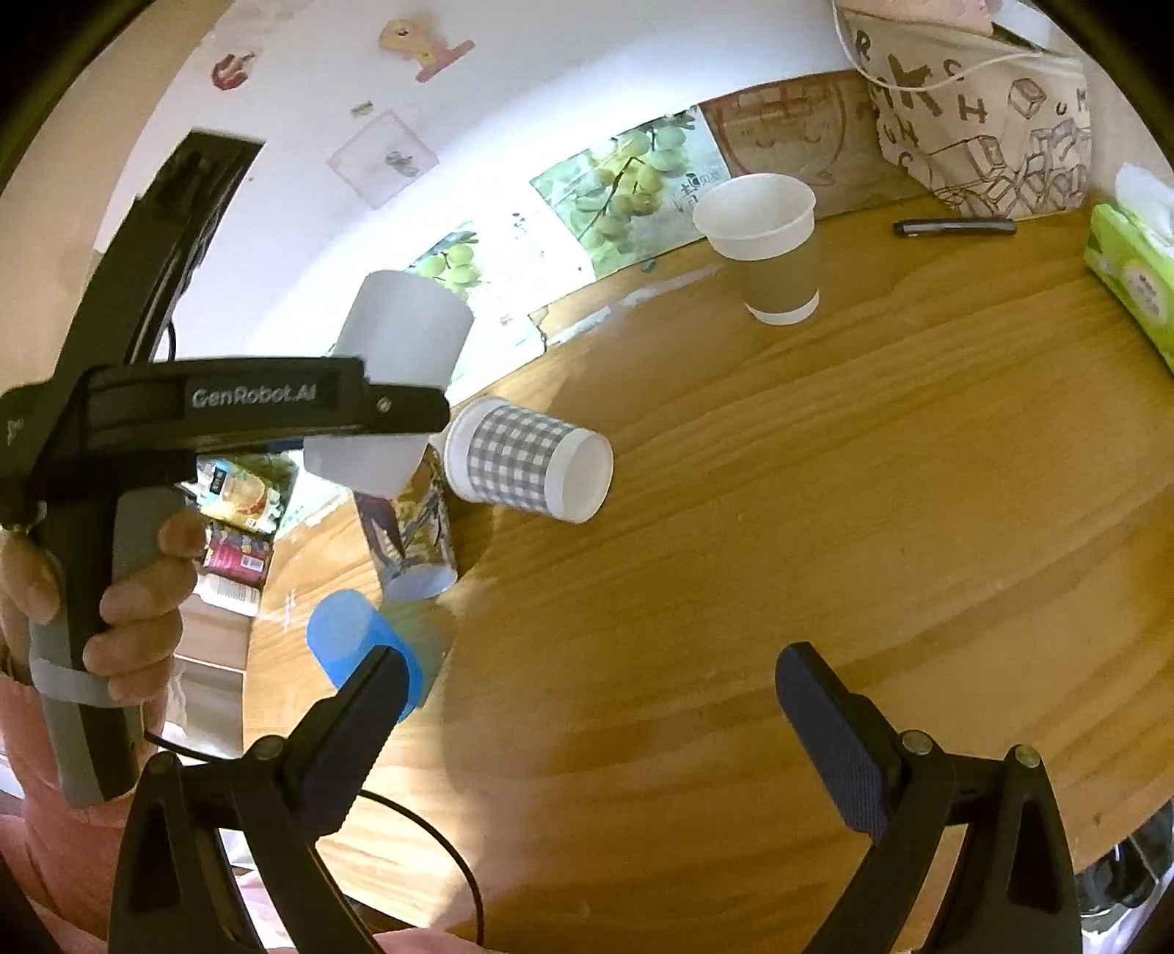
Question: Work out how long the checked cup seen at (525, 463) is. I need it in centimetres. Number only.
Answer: 10.6

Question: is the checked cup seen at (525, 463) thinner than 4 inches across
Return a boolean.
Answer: True

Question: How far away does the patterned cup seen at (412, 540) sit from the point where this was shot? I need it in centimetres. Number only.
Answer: 28.0

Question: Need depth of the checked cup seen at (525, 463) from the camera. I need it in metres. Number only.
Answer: 0.243

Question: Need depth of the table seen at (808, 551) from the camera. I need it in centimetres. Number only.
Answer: 20.7

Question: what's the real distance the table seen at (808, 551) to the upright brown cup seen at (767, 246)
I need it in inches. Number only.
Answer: 6.3

